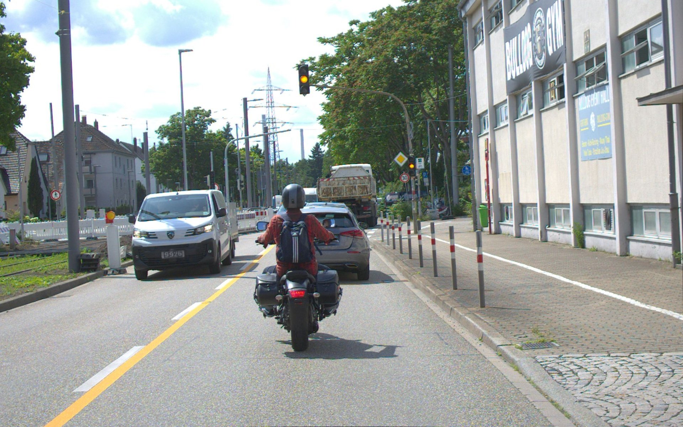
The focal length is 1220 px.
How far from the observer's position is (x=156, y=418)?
8413 mm

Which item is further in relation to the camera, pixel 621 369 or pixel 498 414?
pixel 621 369

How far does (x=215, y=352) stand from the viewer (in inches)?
477

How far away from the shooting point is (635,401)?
8.63 m

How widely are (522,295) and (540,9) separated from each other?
16.7 metres

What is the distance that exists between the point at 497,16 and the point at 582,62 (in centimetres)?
1328

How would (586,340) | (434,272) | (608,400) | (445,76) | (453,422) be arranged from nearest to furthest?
1. (453,422)
2. (608,400)
3. (586,340)
4. (434,272)
5. (445,76)

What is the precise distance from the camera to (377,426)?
26.8ft

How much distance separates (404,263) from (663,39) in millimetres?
8805

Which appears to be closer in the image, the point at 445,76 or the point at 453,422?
the point at 453,422

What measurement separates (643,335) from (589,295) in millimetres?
4519

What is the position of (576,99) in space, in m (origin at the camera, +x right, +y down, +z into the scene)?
(6.30, -2.89, 32.38)

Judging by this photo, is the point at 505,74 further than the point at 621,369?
Yes

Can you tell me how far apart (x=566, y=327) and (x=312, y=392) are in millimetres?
4151

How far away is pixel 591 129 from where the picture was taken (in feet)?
89.8

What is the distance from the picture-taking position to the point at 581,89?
27827 mm

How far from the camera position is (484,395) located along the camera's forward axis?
924 cm

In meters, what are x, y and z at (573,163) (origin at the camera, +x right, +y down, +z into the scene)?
(5.67, -1.11, 29.50)

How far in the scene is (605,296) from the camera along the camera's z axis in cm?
1596

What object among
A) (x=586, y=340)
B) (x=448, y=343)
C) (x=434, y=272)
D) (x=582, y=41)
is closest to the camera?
(x=586, y=340)

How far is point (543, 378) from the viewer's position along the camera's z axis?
9.84m

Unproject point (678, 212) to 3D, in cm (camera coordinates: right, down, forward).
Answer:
(581, 5, 2091)

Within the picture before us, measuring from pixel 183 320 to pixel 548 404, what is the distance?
7.75m
